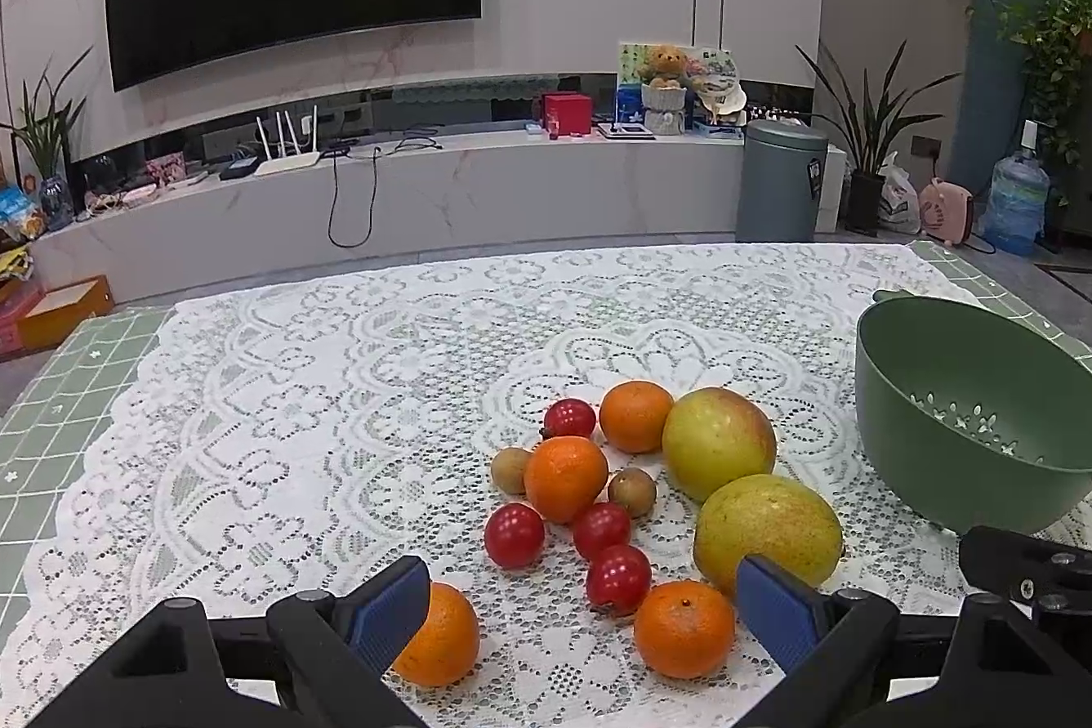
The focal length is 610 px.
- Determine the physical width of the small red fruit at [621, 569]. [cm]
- About 3 cm.
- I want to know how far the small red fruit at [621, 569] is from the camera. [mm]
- About 277 mm.
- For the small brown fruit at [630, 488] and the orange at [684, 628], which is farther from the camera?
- The small brown fruit.
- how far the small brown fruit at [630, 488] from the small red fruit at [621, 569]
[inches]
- About 2 in.
